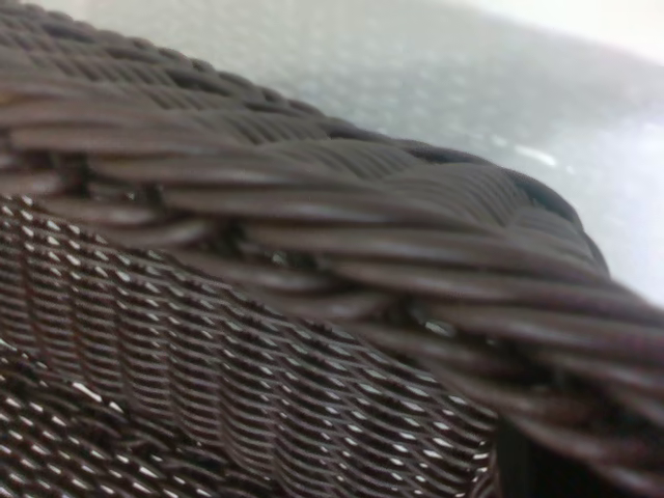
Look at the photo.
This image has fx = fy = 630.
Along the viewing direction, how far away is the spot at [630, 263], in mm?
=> approx. 191 mm
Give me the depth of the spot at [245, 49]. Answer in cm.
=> approx. 22.8 cm
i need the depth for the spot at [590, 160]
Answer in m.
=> approx. 0.188 m
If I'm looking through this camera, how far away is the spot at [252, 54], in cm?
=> approx. 22.8 cm
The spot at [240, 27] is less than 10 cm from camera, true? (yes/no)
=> no
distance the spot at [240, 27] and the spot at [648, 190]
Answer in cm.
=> approx. 14.5 cm
